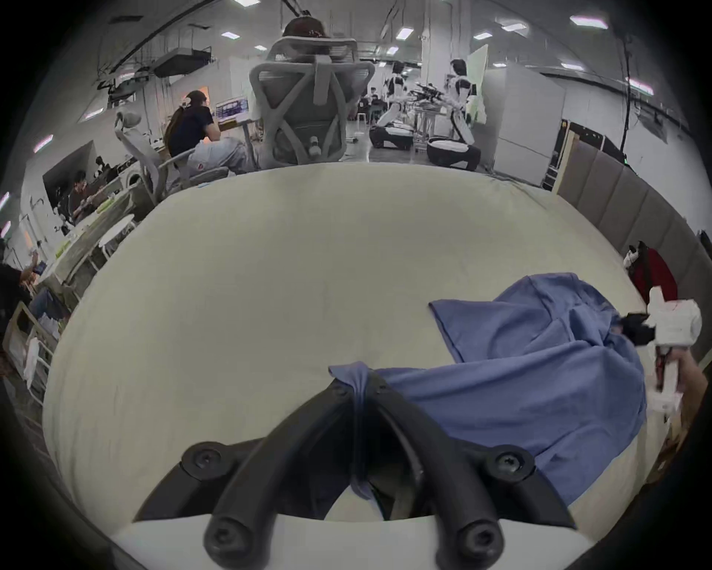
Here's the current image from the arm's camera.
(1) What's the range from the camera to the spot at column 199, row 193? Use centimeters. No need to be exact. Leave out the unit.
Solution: 63
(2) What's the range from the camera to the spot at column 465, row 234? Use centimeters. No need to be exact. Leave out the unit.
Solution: 38
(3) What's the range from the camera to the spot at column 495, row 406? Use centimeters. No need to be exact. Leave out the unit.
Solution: 14
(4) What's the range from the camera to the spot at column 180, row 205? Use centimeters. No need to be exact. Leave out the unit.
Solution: 57
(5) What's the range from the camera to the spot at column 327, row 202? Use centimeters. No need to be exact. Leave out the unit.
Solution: 47
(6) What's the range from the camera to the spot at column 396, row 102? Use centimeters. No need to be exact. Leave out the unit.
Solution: 239
